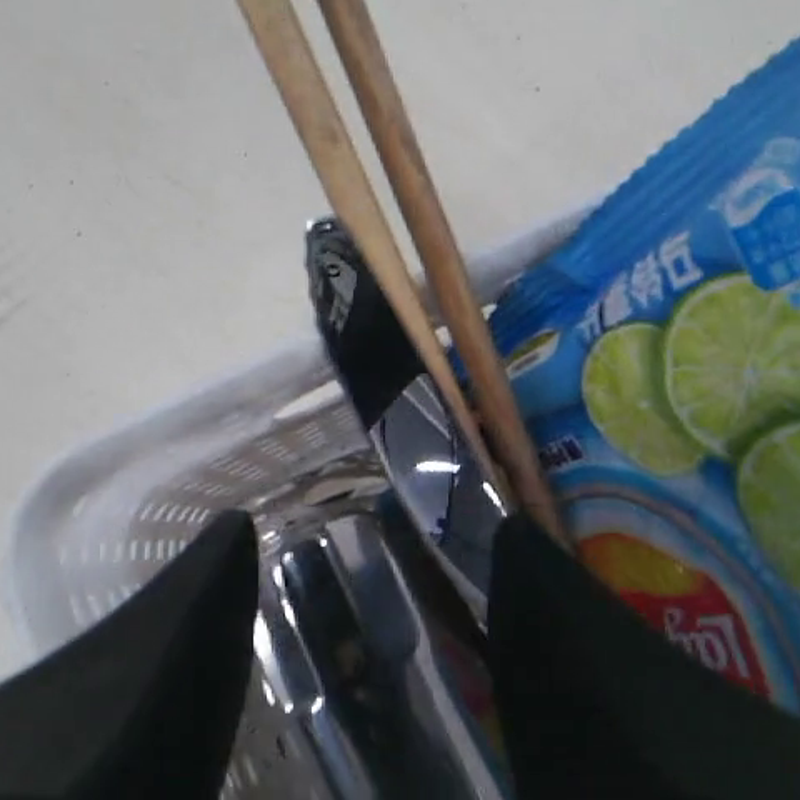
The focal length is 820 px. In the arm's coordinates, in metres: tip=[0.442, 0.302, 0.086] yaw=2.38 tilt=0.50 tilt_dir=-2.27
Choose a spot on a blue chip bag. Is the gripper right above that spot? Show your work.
Blue chip bag: pixel (695, 349)
Where the gripper would land: (361, 549)
Gap right in the image ≈ 0.042 m
Gap up in the image ≈ 0.034 m
Image right, in the arm's axes = (cos(yaw), sin(yaw)) = (cos(2.38), sin(2.38)) = (-0.724, 0.690)
Image up, in the arm's axes = (-sin(yaw), cos(yaw)) = (-0.690, -0.724)
Move = gap right · image right + gap up · image up = 0.042 · (-0.724, 0.690) + 0.034 · (-0.690, -0.724) = (-0.054, 0.004) m
New position = tip + move = (0.442, 0.302) + (-0.054, 0.004) = (0.388, 0.306) m
Distance to move = √((-0.054)² + 0.004²) = 0.054 m
Lined up (within 0.02 m)? 0.054 ≥ 0.02, so no
